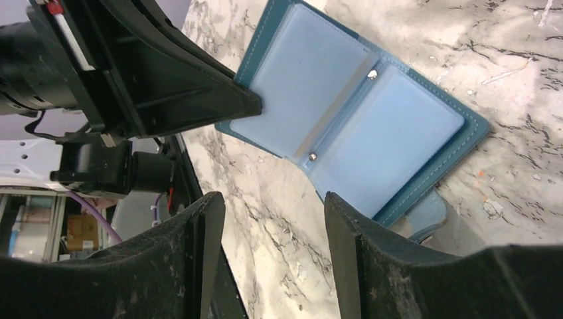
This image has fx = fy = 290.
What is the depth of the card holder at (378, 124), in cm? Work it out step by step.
Actual size ≈ 13.2 cm
Opposite edges: (246, 53), (436, 181)
Apparent size = √((436 - 246)² + (181 - 53)²) = 229 px
Distance from the camera = focal length · actual size / apparent size = 290 · 13.2 / 229 = 16.7 cm
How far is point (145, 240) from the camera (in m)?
0.08
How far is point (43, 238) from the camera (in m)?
2.09
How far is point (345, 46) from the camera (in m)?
0.17
